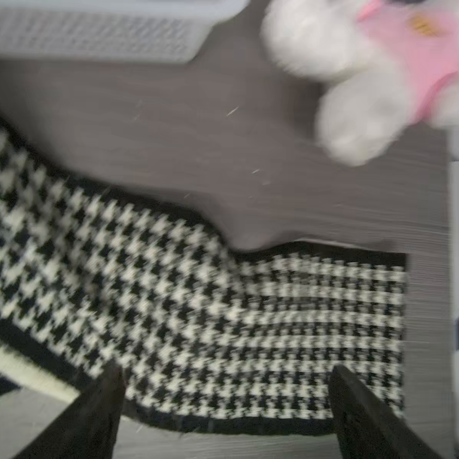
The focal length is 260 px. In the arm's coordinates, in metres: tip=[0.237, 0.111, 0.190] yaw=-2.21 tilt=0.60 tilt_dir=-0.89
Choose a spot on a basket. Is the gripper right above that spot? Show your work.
Basket: pixel (144, 31)
Going straight down, the gripper lands at: (209, 304)
Gap right in the image ≈ -0.064 m
Gap up in the image ≈ 0.222 m
Image right, in the arm's axes = (cos(yaw), sin(yaw)) = (cos(-2.21), sin(-2.21)) = (-0.597, -0.803)
Image up, in the arm's axes = (-sin(yaw), cos(yaw)) = (0.803, -0.597)
Move = gap right × image right + gap up × image up = -0.064 × (-0.597, -0.803) + 0.222 × (0.803, -0.597) = (0.216, -0.081) m
Target = tip + move = (0.237, 0.111) + (0.216, -0.081) = (0.453, 0.030) m
Length of the move = √(0.216² + (-0.081)²) = 0.231 m
Lined up (within 0.02 m)? 0.231 ≥ 0.02, so no
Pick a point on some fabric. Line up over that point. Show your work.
Fabric: pixel (75, 274)
Going straight down, the gripper lands at: (209, 304)
Gap right in the image ≈ -0.123 m
Gap up in the image ≈ 0.027 m
Image right, in the arm's axes = (cos(yaw), sin(yaw)) = (cos(-2.21), sin(-2.21)) = (-0.597, -0.803)
Image up, in the arm's axes = (-sin(yaw), cos(yaw)) = (0.803, -0.597)
Move = gap right × image right + gap up × image up = -0.123 × (-0.597, -0.803) + 0.027 × (0.803, -0.597) = (0.095, 0.083) m
Target = tip + move = (0.237, 0.111) + (0.095, 0.083) = (0.332, 0.194) m
Length of the move = √(0.095² + 0.083²) = 0.126 m
Already lined up (within 0.02 m)? 0.126 ≥ 0.02, so no
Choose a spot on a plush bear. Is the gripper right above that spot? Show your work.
Plush bear: pixel (415, 62)
Going straight down, the gripper lands at: (209, 304)
Gap right in the image ≈ 0.184 m
Gap up in the image ≈ 0.215 m
Image right, in the arm's axes = (cos(yaw), sin(yaw)) = (cos(-2.21), sin(-2.21)) = (-0.597, -0.803)
Image up, in the arm's axes = (-sin(yaw), cos(yaw)) = (0.803, -0.597)
Move = gap right × image right + gap up × image up = 0.184 × (-0.597, -0.803) + 0.215 × (0.803, -0.597) = (0.063, -0.276) m
Target = tip + move = (0.237, 0.111) + (0.063, -0.276) = (0.300, -0.165) m
Length of the move = √(0.063² + (-0.276)²) = 0.283 m
Lined up (within 0.02 m)? 0.283 ≥ 0.02, so no
